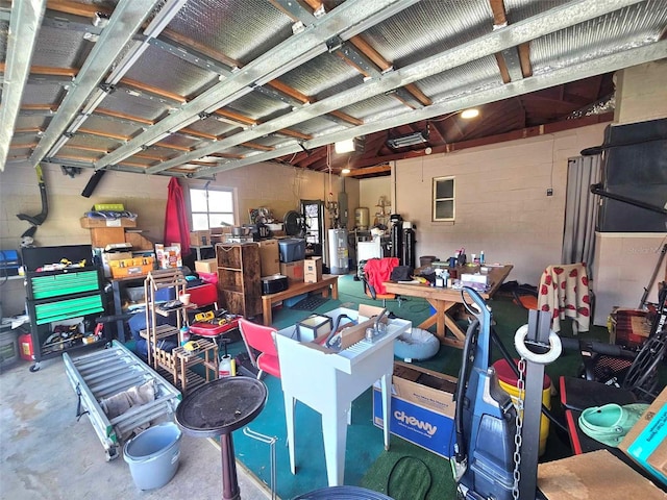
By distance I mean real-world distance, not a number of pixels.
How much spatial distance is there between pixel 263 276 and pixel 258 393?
279 cm

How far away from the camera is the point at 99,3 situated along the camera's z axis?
1163 millimetres

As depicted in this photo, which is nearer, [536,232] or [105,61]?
[105,61]

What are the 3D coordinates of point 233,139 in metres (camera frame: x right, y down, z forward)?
(-1.02, -1.14, 2.82)

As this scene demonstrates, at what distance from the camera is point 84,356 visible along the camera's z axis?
285 centimetres

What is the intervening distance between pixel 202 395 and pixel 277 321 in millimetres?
2791

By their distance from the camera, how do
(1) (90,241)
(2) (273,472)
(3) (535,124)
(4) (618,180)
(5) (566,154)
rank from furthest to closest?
1. (3) (535,124)
2. (5) (566,154)
3. (1) (90,241)
4. (4) (618,180)
5. (2) (273,472)

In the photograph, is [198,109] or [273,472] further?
[198,109]

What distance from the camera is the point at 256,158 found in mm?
3738

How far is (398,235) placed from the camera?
6.78 metres

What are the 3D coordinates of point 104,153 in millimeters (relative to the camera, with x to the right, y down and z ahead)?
(-2811, -1185, 3373)

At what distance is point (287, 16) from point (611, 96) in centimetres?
598

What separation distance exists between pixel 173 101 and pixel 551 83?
8.57 feet

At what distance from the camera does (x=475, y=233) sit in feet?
19.9

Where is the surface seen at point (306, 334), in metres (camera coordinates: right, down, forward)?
(-0.17, 0.54, 1.74)

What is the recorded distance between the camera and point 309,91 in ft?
6.67

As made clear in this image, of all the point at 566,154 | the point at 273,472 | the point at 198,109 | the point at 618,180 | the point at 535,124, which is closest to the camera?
the point at 273,472

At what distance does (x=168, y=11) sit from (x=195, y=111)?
40.2 inches

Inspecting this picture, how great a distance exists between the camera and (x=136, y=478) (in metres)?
1.56

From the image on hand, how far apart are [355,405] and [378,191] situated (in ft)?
26.1

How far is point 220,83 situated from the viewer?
1.77 meters

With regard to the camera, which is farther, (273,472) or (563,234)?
(563,234)

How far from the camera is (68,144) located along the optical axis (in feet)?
9.64
